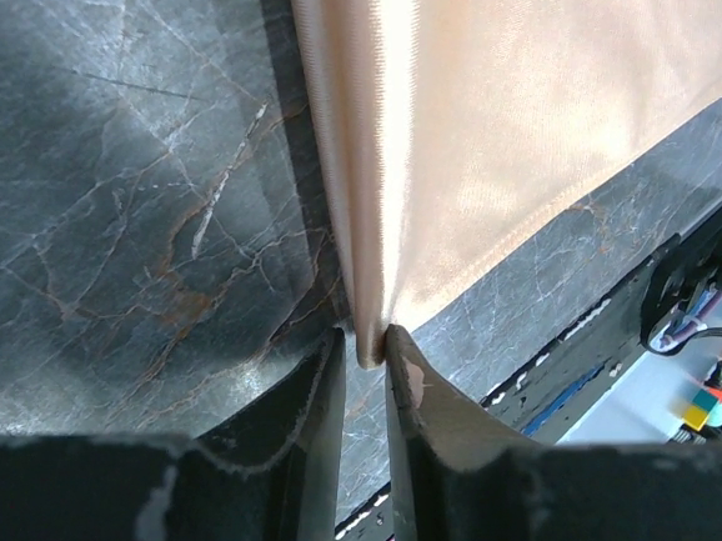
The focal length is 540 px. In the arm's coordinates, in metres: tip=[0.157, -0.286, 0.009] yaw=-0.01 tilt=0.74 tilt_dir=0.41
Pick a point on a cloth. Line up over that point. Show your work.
Cloth: at (501, 80)
Going straight down, the gripper lands at: (361, 337)
Offset right in the picture ≈ 0.051 m
Offset up in the picture ≈ 0.061 m
Picture right, in the arm's axes = (cos(yaw), sin(yaw)) = (cos(-0.01), sin(-0.01)) = (1.000, -0.010)
Picture up, in the arm's axes = (-sin(yaw), cos(yaw)) = (0.010, 1.000)
Move = offset right * picture right + offset up * picture up = 0.051 * (1.000, -0.010) + 0.061 * (0.010, 1.000) = (0.052, 0.060) m
Goal = tip + move = (0.157, -0.286) + (0.052, 0.060) = (0.209, -0.226) m
Length of the move = sqrt(0.052^2 + 0.060^2) = 0.079 m
Lined up before moving (within 0.02 m)? 0.079 >= 0.02, so no
